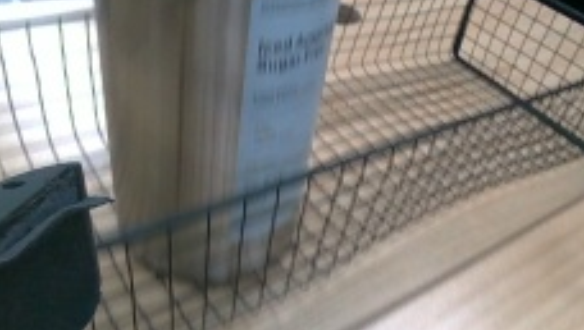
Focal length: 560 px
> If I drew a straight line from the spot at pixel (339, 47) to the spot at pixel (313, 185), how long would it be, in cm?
16.9
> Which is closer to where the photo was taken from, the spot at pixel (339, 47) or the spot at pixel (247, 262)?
spot at pixel (247, 262)
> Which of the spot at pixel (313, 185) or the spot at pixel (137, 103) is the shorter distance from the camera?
spot at pixel (137, 103)
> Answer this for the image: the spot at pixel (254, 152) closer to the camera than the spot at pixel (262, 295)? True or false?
True.
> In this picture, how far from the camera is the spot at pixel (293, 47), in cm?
18.8
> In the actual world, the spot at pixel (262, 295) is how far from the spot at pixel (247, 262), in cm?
1.7
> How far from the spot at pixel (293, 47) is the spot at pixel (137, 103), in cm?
5.7
